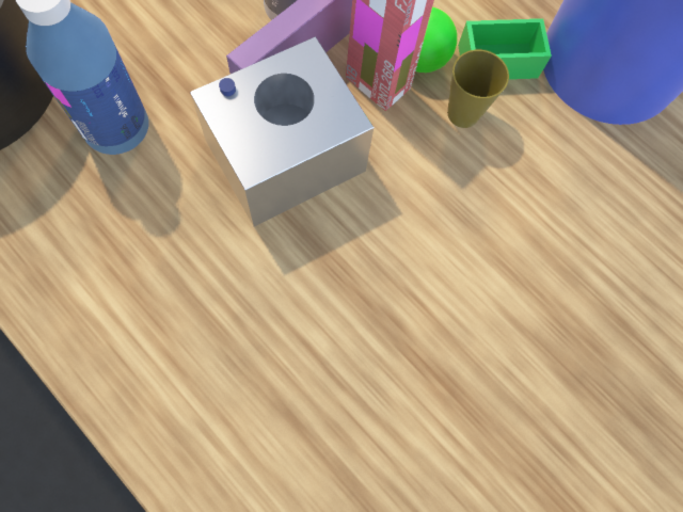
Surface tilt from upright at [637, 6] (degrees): 1
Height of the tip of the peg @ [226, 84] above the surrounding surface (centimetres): 0.6
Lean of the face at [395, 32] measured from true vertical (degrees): 0
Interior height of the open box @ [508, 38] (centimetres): 3.1
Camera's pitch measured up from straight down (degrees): 18
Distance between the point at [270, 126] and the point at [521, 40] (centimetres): 27.5
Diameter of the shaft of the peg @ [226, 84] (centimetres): 1.3
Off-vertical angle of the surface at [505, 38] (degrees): 1
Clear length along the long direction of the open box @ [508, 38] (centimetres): 6.4
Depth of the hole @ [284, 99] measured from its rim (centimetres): 4.5
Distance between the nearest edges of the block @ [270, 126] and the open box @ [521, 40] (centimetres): 12.8
